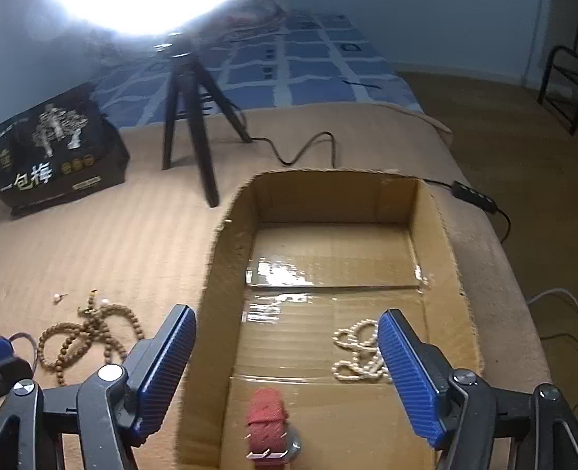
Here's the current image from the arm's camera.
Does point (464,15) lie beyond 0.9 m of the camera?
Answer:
Yep
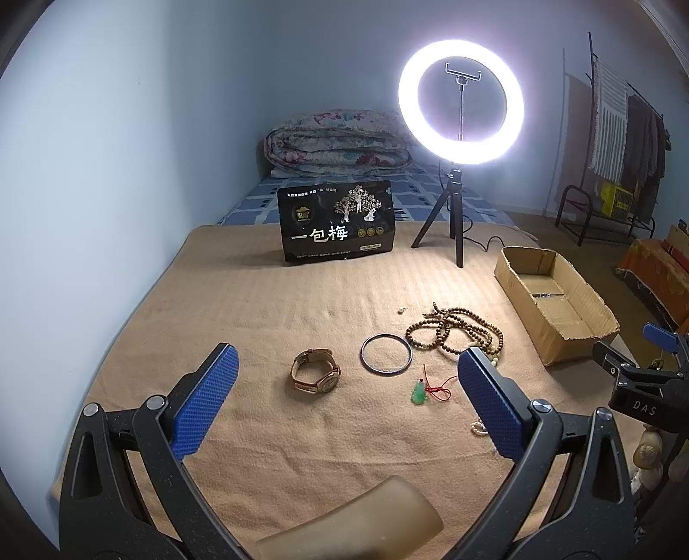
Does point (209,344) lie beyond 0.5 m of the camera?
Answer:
Nope
